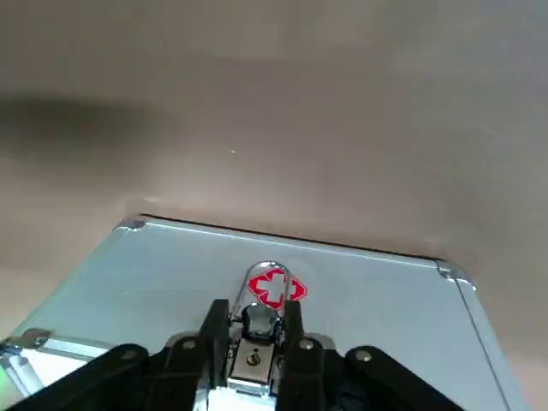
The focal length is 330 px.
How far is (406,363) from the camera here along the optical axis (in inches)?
6.12

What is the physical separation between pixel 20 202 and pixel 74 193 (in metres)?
0.056

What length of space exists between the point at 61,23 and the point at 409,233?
24.8 cm

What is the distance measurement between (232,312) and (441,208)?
0.470ft

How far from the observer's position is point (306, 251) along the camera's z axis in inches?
8.71

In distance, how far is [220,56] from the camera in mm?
184

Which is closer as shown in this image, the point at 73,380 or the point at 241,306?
the point at 73,380

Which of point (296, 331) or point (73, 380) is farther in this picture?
point (296, 331)

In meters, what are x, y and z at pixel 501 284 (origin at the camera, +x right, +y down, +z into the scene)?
(0.158, 0.052, 0.231)

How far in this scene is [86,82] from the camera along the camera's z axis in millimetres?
206

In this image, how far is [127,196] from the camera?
247 millimetres

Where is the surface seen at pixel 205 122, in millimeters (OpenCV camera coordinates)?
(-44, -55, 206)

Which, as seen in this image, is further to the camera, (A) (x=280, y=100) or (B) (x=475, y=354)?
(A) (x=280, y=100)

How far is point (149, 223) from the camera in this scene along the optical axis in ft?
0.779

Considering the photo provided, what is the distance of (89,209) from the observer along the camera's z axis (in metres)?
0.260

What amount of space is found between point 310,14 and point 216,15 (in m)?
0.050

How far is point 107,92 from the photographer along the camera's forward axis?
207mm

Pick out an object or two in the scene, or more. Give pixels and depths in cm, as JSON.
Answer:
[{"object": "red cross", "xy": [276, 288], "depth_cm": 18.9}, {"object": "latch", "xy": [258, 329], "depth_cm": 14.9}]
